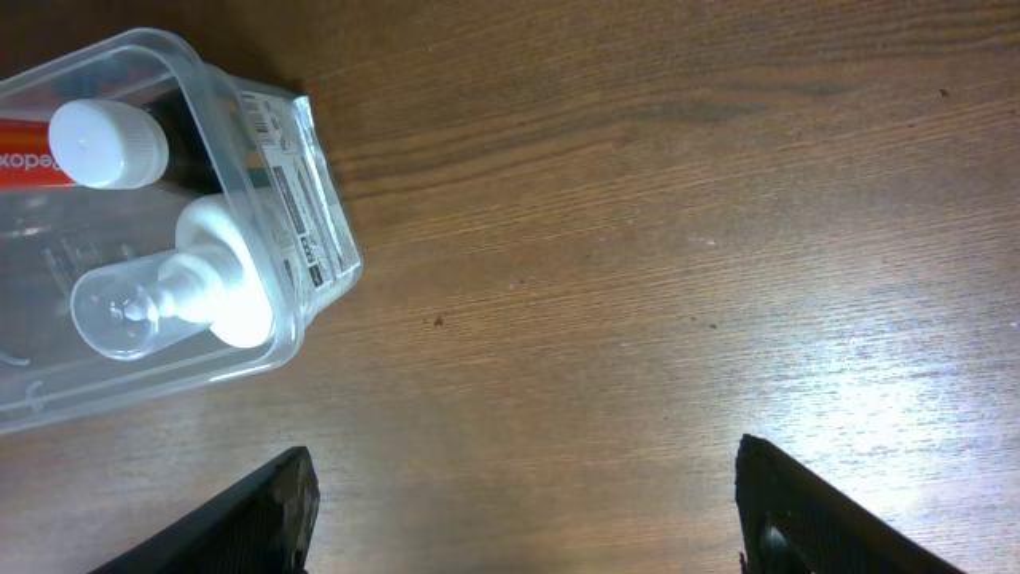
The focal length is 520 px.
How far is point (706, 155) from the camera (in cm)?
25.7
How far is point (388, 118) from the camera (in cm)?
27.5
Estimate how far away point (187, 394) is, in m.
0.34
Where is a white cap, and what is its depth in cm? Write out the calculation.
Position in the image: (107, 137)
Opposite edges: (108, 101), (108, 188)
Size in pixels = 188 - 101 = 87 px
Real size ≈ 3.0 cm
Distance from the camera = focal length * real size / size in pixels = 520 * 3.0 / 87 = 17.9 cm
